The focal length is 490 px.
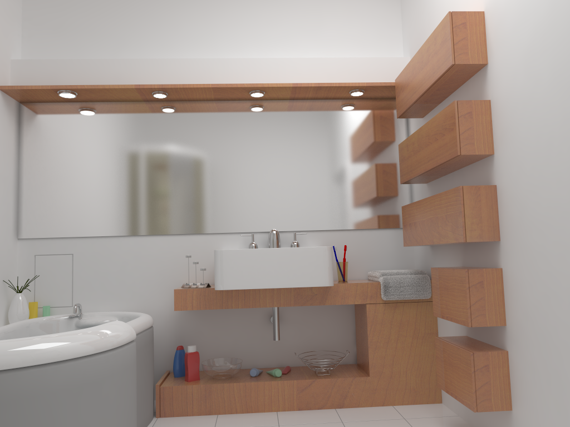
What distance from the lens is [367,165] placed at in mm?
3315

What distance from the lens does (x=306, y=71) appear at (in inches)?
127

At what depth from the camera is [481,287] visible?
6.92 ft

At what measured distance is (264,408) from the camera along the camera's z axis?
2793 mm

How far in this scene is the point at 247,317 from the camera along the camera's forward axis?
3.18 meters

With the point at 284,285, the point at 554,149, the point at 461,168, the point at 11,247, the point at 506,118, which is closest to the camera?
the point at 554,149

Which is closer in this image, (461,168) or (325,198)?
(461,168)

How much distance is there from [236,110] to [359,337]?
1.68 meters

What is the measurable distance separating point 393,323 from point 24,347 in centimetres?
202

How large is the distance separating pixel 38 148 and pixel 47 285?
2.90ft

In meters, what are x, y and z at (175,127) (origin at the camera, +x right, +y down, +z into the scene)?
(-0.73, -0.57, 3.26)

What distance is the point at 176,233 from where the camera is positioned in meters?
3.20

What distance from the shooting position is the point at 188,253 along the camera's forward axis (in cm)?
320

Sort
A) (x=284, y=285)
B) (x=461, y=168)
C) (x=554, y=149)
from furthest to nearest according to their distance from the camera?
(x=284, y=285)
(x=461, y=168)
(x=554, y=149)

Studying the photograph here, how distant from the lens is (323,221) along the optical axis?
3.26 meters

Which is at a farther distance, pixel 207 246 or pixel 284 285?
pixel 207 246

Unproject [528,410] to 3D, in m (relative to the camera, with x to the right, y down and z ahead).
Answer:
(0.96, 0.78, 1.94)

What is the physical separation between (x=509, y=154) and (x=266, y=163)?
1623 mm

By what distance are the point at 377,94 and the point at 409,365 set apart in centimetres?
172

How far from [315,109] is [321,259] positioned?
1.15m

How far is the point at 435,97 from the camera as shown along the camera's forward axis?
2659mm

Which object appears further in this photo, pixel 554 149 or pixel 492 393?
pixel 492 393

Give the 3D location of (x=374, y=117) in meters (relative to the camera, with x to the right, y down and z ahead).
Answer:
(0.61, -0.66, 3.35)
